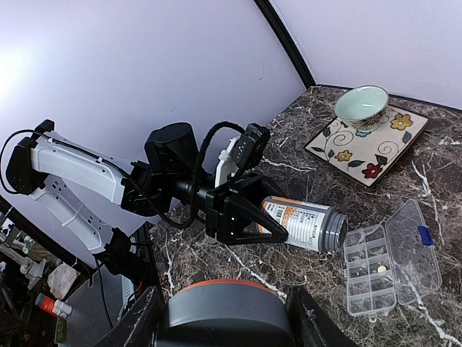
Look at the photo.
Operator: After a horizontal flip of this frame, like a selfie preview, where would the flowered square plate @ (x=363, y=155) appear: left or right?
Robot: Left
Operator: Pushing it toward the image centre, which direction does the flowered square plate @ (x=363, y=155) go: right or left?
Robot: Left
